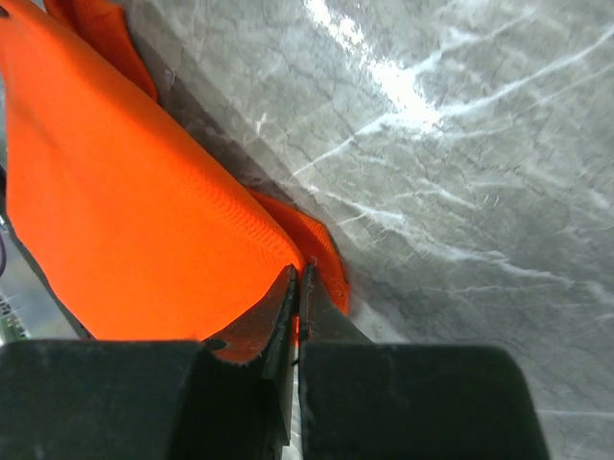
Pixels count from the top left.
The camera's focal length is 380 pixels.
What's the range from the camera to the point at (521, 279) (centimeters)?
Approximately 11.0 centimeters.
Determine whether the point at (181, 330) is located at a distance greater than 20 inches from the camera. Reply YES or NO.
NO
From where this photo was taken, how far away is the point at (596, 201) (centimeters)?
Depth: 9.2 centimeters.
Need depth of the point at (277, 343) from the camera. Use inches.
That's 3.1 inches.
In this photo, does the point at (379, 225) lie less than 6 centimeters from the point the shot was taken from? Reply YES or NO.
NO
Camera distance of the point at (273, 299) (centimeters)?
10.7 centimeters from the camera.
